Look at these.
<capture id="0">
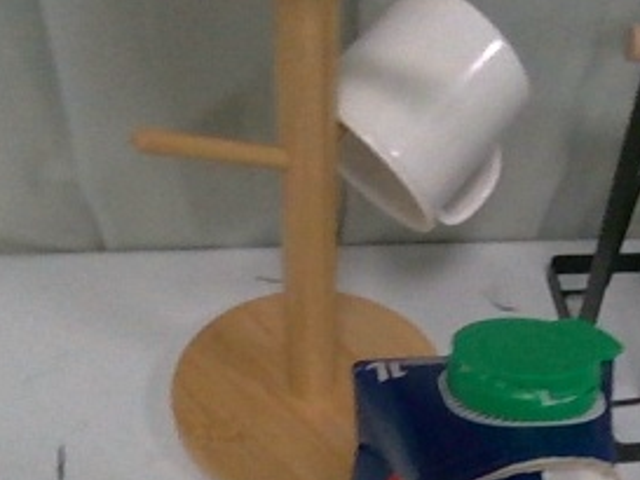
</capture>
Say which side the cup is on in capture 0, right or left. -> Right
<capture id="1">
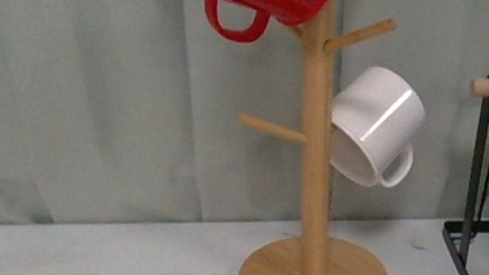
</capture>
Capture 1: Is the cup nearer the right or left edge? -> Right
